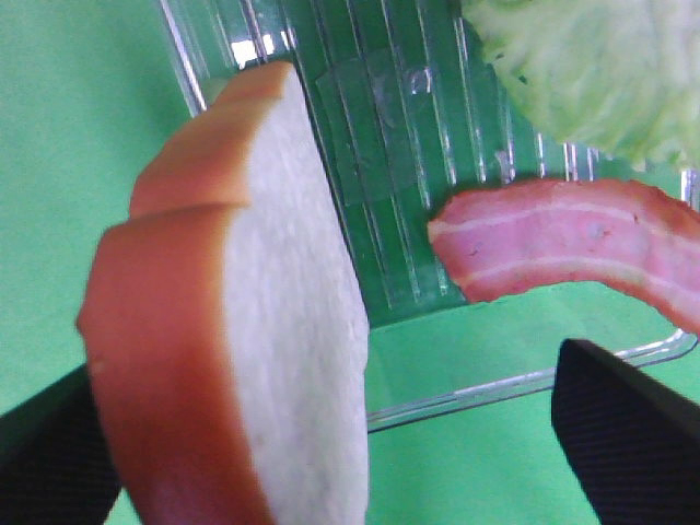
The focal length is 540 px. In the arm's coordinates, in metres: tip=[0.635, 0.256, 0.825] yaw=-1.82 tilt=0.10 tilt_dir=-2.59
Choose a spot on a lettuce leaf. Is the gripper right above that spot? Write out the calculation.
Lettuce leaf: at (602, 73)
Spot straight below the gripper: (328, 224)
Offset right in the image ≈ 0.081 m
Offset up in the image ≈ 0.058 m
Image right, in the arm's axes = (cos(yaw), sin(yaw)) = (cos(-1.82), sin(-1.82)) = (-0.247, -0.969)
Image up, in the arm's axes = (-sin(yaw), cos(yaw)) = (0.969, -0.247)
Move = offset right * image right + offset up * image up = 0.081 * (-0.247, -0.969) + 0.058 * (0.969, -0.247) = (0.036, -0.093) m
Target = tip + move = (0.635, 0.256) + (0.036, -0.093) = (0.671, 0.163) m
Distance to move = sqrt(0.036^2 + (-0.093)^2) = 0.100 m
Lined up (within 0.02 m)? 0.100 >= 0.02, so no
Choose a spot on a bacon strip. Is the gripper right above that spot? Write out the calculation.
Bacon strip: at (518, 237)
Spot straight below the gripper: (328, 224)
Offset right in the image ≈ 0.074 m
Offset up in the image ≈ -0.006 m
Image right, in the arm's axes = (cos(yaw), sin(yaw)) = (cos(-1.82), sin(-1.82)) = (-0.247, -0.969)
Image up, in the arm's axes = (-sin(yaw), cos(yaw)) = (0.969, -0.247)
Move = offset right * image right + offset up * image up = 0.074 * (-0.247, -0.969) + (-0.006) * (0.969, -0.247) = (-0.024, -0.070) m
Target = tip + move = (0.635, 0.256) + (-0.024, -0.070) = (0.611, 0.186) m
Distance to move = sqrt((-0.024)^2 + (-0.070)^2) = 0.074 m
Lined up (within 0.02 m)? 0.074 >= 0.02, so no
